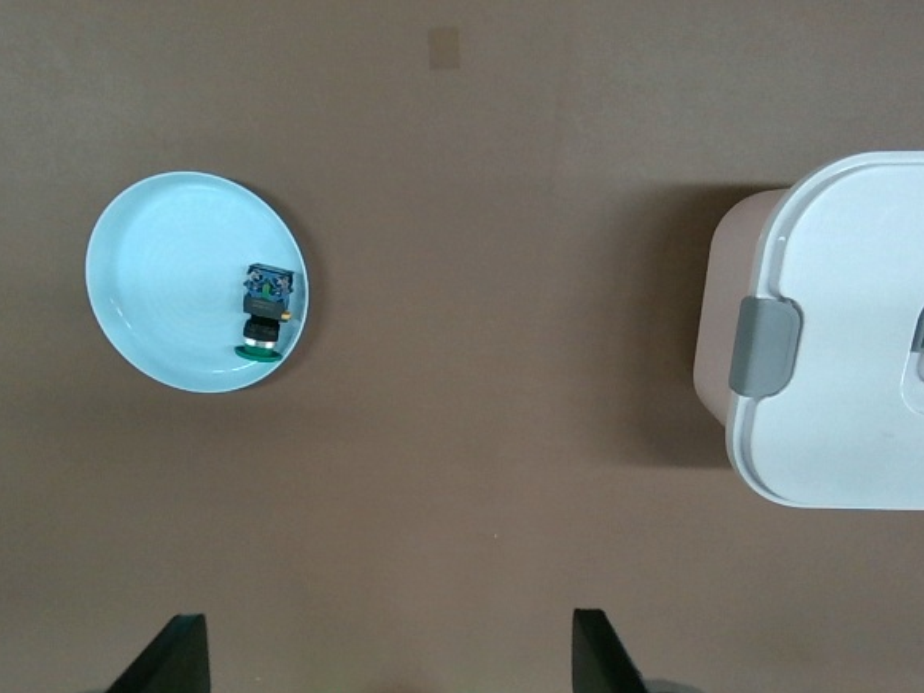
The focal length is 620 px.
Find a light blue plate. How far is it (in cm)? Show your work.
Pixel: (175, 245)
Edge pixels: (86, 282), (306, 282)
Apparent span = 306 - 86 = 220 px
Actual span ≈ 18.3 cm
Depth = focal length × actual span / apparent span = 620 × 18.3 / 220 = 51.6 cm
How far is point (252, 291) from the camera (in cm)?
50.4
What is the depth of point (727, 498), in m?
0.598
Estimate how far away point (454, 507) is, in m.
0.599
